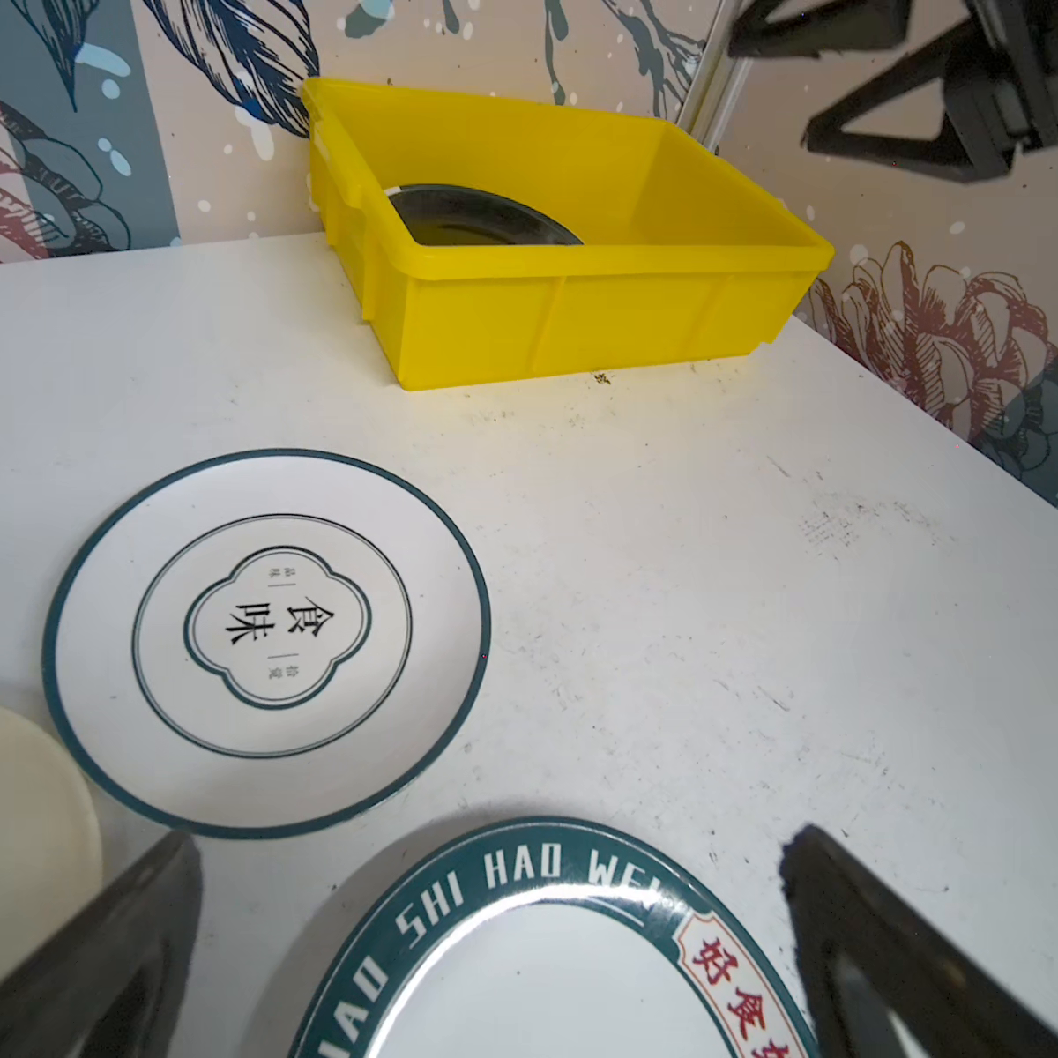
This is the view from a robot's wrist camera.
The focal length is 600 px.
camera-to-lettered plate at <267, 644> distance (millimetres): 263
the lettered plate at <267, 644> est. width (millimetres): 178
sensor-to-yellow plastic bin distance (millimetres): 405
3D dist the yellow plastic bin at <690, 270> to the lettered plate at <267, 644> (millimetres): 346
